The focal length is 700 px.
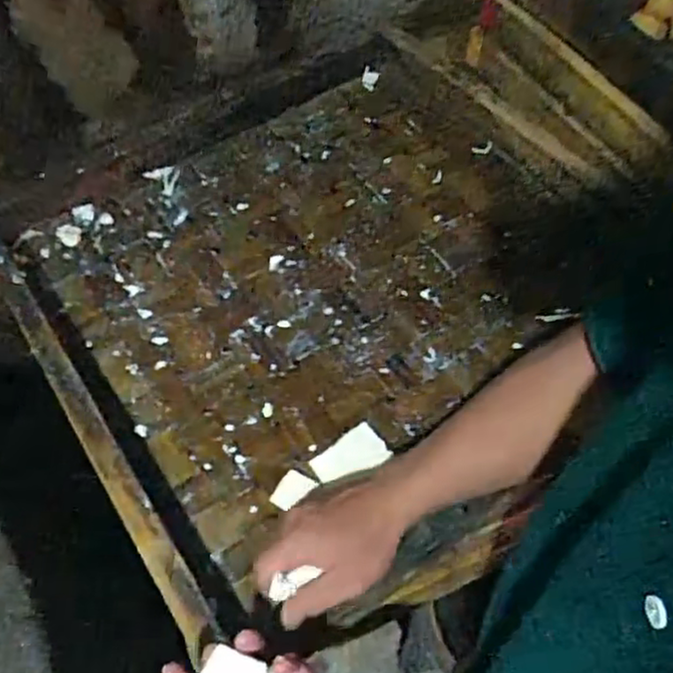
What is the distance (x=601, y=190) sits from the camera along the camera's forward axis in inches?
30.49

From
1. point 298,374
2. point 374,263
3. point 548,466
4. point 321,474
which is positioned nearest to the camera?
point 548,466

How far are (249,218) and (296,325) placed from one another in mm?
162

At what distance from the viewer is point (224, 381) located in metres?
0.71

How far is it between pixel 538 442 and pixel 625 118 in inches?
17.96

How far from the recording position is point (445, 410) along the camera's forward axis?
2.222ft

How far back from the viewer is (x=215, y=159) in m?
0.88

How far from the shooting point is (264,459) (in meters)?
0.66

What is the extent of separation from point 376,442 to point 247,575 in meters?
0.16

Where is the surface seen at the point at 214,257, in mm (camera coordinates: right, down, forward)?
(-139, -90, 796)

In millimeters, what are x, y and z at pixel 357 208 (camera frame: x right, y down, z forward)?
(25, -152, 834)

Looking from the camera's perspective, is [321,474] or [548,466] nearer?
[548,466]

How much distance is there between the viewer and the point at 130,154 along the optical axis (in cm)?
85.9

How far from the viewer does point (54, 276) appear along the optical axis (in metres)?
0.77

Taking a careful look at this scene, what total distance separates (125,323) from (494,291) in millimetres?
396

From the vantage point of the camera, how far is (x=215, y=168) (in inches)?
34.43

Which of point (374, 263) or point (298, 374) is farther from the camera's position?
point (374, 263)

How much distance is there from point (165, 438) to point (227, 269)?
212mm

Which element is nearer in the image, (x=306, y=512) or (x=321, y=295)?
(x=306, y=512)

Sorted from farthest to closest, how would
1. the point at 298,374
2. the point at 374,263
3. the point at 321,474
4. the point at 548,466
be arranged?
the point at 374,263, the point at 298,374, the point at 321,474, the point at 548,466

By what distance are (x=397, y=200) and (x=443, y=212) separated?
5.7 centimetres

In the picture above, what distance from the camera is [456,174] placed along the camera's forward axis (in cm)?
85.4

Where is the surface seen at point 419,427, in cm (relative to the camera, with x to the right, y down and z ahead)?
(8.0, 8.6, 67.1)
